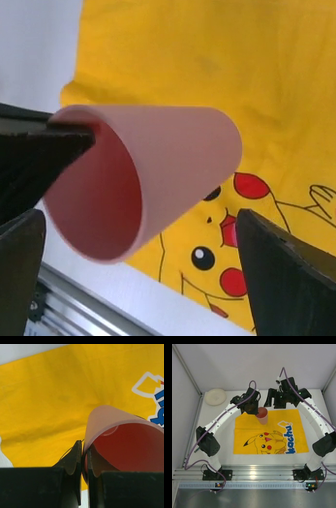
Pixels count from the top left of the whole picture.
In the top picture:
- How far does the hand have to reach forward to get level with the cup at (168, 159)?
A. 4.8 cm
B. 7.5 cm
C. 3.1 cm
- A
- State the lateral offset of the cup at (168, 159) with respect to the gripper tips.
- right: 1.4 cm
